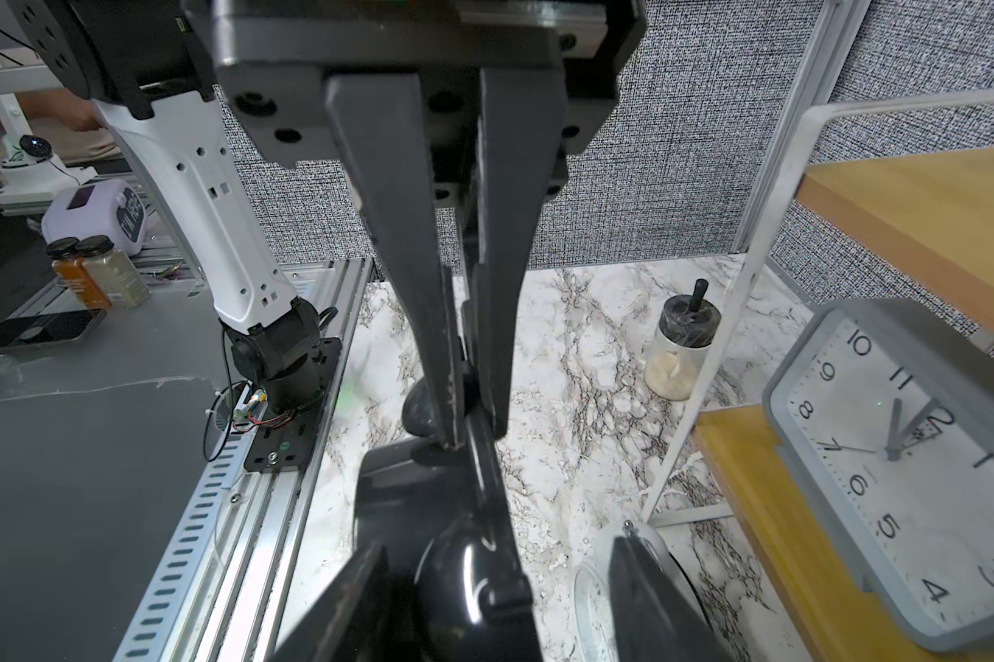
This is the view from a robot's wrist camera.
Centering the tool tip on the small white clock calls for a sideways translation of 20.8 centimetres right.
The camera is separated from the small white clock by 19.1 centimetres.
